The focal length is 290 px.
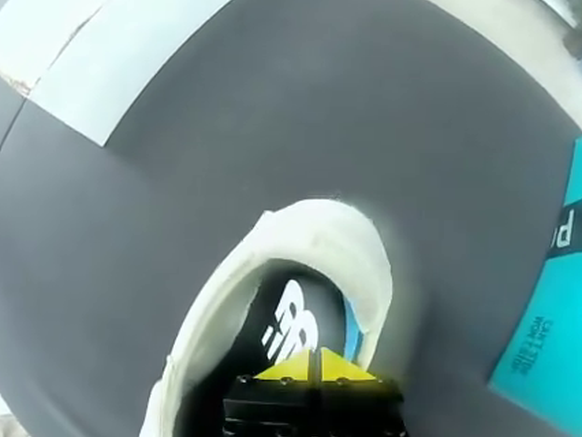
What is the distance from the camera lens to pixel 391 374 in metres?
0.17

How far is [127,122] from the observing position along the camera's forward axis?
0.21 metres

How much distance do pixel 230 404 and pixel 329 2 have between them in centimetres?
30.9

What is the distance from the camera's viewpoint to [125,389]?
18.1 cm

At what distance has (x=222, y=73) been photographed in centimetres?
21.3

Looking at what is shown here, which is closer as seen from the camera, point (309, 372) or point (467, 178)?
point (309, 372)

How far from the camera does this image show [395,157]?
0.645 ft

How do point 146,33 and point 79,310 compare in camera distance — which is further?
point 146,33

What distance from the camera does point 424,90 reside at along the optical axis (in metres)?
0.20

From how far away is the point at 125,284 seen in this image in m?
0.19

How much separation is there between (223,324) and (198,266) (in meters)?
0.09

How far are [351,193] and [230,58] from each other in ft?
0.50

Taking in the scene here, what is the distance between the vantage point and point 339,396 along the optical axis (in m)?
0.07

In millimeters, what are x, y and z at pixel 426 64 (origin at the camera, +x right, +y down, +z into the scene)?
(114, -138, 207)

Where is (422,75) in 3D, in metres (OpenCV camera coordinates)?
(0.108, -0.125, 0.206)

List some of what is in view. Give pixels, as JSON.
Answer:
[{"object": "dark insole", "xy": [288, 316]}]

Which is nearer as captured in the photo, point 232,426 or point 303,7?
point 232,426

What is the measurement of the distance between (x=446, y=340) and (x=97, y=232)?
286 millimetres
